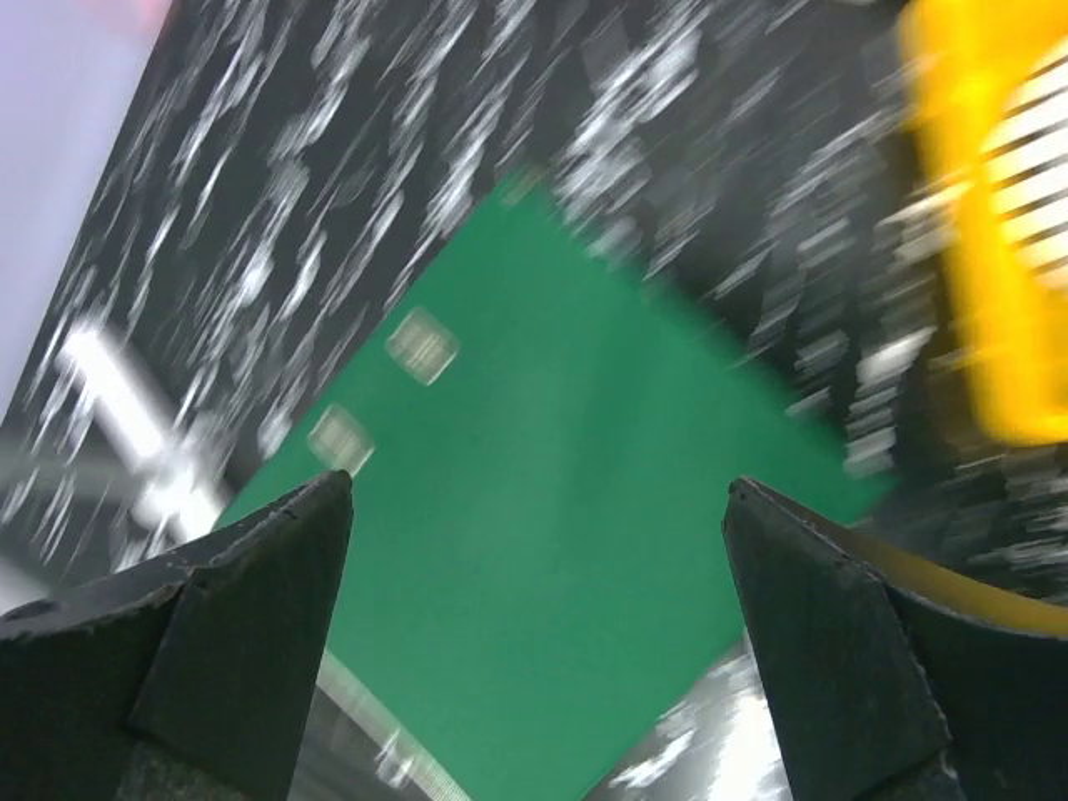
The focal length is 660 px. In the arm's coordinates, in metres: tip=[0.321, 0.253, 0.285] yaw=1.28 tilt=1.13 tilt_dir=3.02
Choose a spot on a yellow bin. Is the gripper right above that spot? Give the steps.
Yellow bin: at (980, 109)
Spot straight below the gripper: (687, 534)
Offset right in the picture: about 0.165 m
Offset up in the picture: about 0.203 m
Picture right, in the arm's axes = (cos(yaw), sin(yaw)) = (cos(1.28), sin(1.28)) = (0.287, 0.958)
Picture up, in the arm's axes = (-sin(yaw), cos(yaw)) = (-0.958, 0.287)
Move = offset right * picture right + offset up * picture up = 0.165 * (0.287, 0.958) + 0.203 * (-0.958, 0.287) = (-0.147, 0.216) m
New position = tip + move = (0.321, 0.253) + (-0.147, 0.216) = (0.174, 0.469) m
Length of the move = sqrt((-0.147)^2 + 0.216^2) = 0.261 m
Lined up (within 0.02 m)? 0.261 >= 0.02, so no
